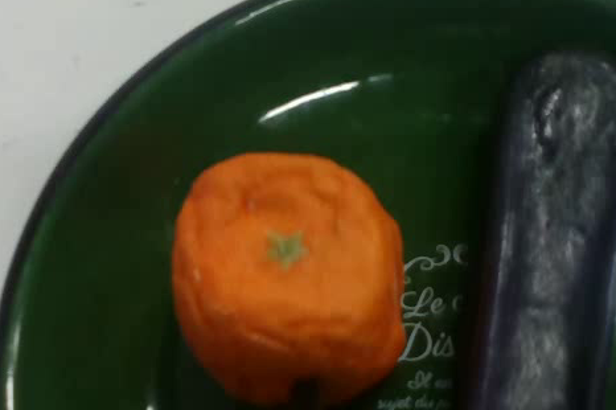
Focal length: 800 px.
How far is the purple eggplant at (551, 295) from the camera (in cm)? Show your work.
True size ≈ 3.2 cm
Edges: (481, 284), (614, 306)
Apparent size = √((614 - 481)² + (306 - 284)²) = 135 px
Depth = focal length · true size / apparent size = 800 · 3.2 / 135 = 19.0 cm
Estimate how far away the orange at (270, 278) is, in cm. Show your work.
True size ≈ 5.7 cm
Edges: (172, 280), (403, 276)
Apparent size = √((403 - 172)² + (280 - 276)²) = 231 px
Depth = focal length · true size / apparent size = 800 · 5.7 / 231 = 19.7 cm
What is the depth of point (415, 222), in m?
0.236
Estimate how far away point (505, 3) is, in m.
0.229
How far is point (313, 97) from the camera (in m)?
0.244
